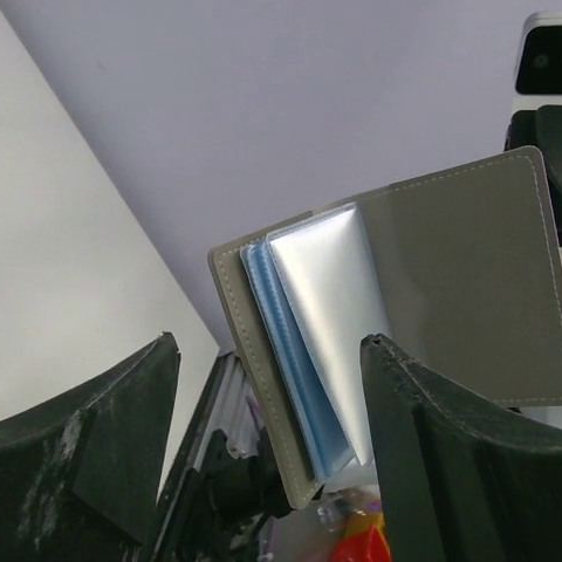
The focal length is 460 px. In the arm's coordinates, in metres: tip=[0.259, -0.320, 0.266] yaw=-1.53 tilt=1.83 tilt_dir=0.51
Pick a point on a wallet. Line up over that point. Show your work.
Wallet: at (463, 239)
Where the gripper would land: (270, 344)
Error right in the image ~ 0.013 m
Error up in the image ~ 0.035 m
Image right, in the arm's axes = (cos(yaw), sin(yaw)) = (cos(-1.53), sin(-1.53)) = (0.041, -0.999)
Image up, in the arm's axes = (-sin(yaw), cos(yaw)) = (0.999, 0.041)
Move = error right * image right + error up * image up = 0.013 * (0.041, -0.999) + 0.035 * (0.999, 0.041) = (0.035, -0.012) m
New position = tip + move = (0.259, -0.320) + (0.035, -0.012) = (0.294, -0.332) m
Length of the move = sqrt(0.035**2 + (-0.012)**2) = 0.037 m
Lined up before moving (within 0.02 m)? 0.037 >= 0.02, so no
